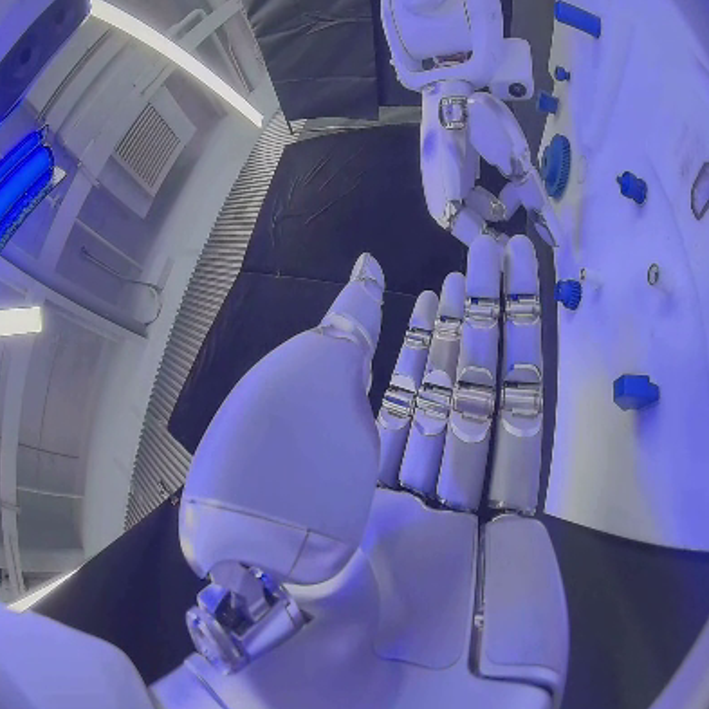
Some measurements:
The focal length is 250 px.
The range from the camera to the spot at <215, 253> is 124.5 cm.
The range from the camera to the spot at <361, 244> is 83.4 cm.
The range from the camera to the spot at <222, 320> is 100.7 cm.
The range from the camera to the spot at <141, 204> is 128.6 cm.
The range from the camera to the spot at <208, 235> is 131.7 cm.
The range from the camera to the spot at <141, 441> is 117.5 cm.
